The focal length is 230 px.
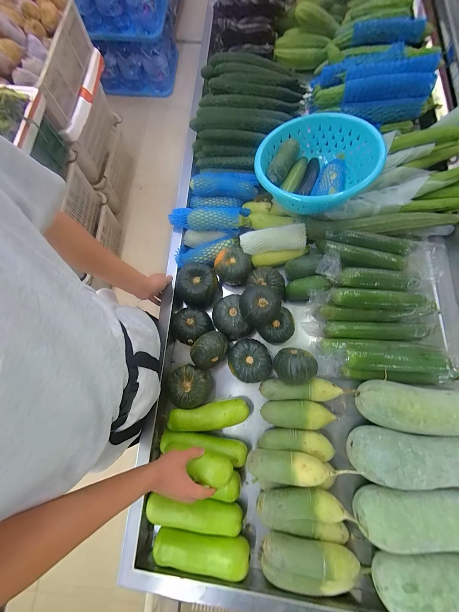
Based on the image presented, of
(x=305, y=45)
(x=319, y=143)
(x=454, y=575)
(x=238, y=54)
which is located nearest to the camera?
(x=454, y=575)

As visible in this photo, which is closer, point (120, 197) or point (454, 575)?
point (454, 575)

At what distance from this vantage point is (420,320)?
59.3cm

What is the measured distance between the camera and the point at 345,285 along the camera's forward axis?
1.945 feet

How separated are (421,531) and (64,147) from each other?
5.539 feet

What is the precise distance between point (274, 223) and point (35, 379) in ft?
2.22

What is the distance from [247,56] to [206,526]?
4.496 feet

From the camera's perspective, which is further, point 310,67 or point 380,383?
point 310,67

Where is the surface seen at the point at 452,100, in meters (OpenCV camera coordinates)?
(0.774, -0.711, 0.787)

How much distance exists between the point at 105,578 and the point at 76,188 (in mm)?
1925

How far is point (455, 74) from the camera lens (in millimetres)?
799

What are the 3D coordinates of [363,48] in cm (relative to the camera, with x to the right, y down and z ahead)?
(46.3, -89.1, 78.7)

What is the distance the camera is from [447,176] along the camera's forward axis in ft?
1.97

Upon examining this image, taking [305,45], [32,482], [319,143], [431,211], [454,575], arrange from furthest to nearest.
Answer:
[305,45] > [319,143] > [431,211] > [454,575] > [32,482]

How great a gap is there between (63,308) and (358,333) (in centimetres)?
63.4

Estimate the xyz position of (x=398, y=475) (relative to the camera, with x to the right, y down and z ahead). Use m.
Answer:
(0.336, 0.336, 0.450)

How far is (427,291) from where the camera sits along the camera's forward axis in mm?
564

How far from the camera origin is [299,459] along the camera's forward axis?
0.49 meters

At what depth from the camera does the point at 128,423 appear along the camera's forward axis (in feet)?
1.41

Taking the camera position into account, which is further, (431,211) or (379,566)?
(431,211)

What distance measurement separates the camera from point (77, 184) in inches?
42.80

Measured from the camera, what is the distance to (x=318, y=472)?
0.47m

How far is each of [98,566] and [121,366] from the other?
1.53 m
